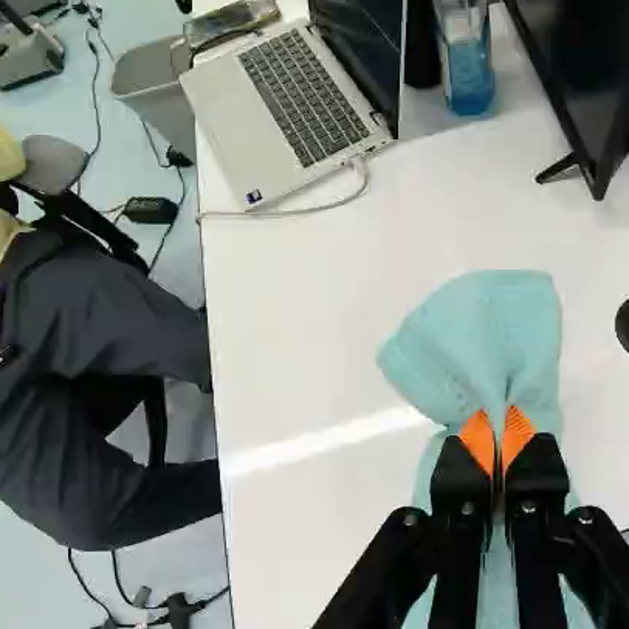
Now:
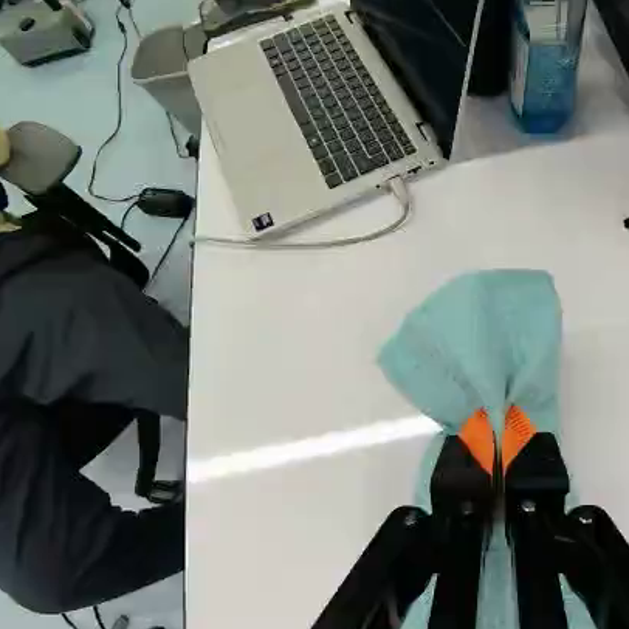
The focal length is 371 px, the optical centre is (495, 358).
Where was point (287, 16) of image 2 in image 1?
[258, 32]
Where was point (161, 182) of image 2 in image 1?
[146, 190]
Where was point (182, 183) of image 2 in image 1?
[165, 191]
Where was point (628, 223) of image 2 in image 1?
[539, 180]
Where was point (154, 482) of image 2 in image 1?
[164, 463]
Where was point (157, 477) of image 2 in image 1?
[166, 460]
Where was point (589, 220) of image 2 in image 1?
[508, 179]
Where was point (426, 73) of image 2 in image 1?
[373, 72]
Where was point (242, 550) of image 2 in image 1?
[259, 428]
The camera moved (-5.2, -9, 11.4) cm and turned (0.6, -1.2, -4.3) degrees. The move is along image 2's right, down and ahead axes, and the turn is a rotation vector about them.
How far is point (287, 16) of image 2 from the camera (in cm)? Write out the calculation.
In image 1: (258, 32)
Lens distortion: too large to triangulate
Depth by eye ≈ 48.9 cm
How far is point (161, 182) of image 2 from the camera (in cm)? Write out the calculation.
In image 1: (146, 190)
Lens distortion: too large to triangulate
Depth by eye ≈ 142.1 cm
